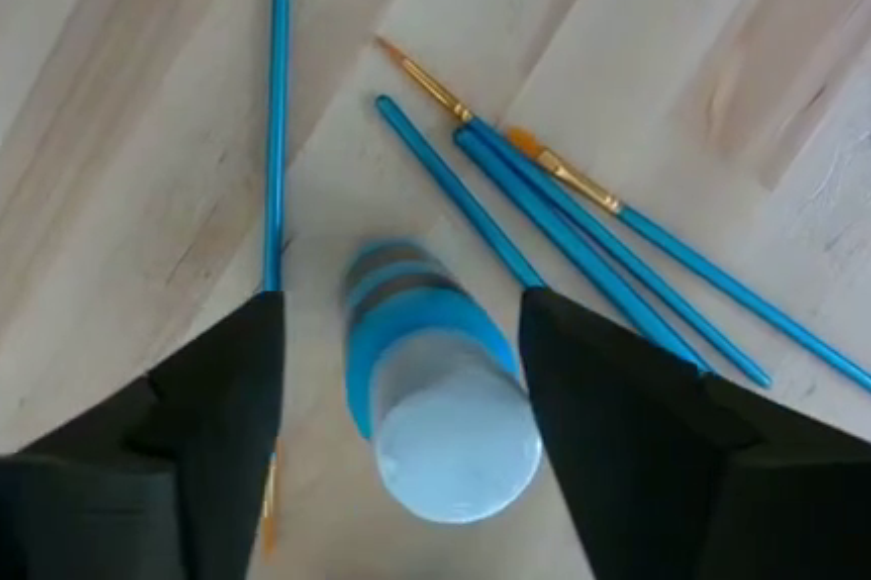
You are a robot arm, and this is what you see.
I can touch the white cap at x=457, y=447 with my fingertips by moving 5 millimetres right, 10 millimetres down and 18 millimetres back.
